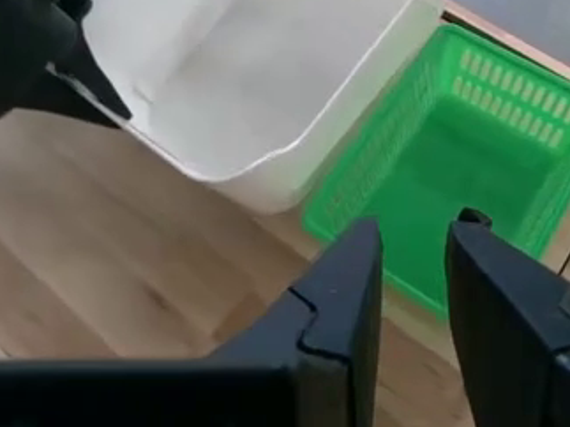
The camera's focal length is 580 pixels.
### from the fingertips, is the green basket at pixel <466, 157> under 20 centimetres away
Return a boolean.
False

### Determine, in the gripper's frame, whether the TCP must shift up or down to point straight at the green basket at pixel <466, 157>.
Down

